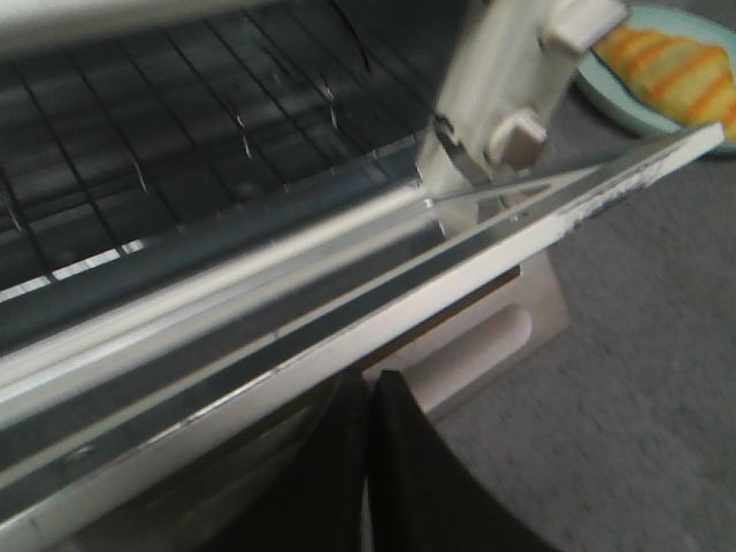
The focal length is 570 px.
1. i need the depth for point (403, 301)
11.2 centimetres
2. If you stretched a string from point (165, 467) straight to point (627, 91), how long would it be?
43.9 centimetres
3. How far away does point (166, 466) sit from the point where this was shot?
9.2 centimetres
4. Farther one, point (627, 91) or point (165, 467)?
Point (627, 91)
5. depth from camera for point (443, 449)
8.3 centimetres
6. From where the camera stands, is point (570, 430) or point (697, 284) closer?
Point (570, 430)
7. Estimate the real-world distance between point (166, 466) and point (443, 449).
4.5 centimetres
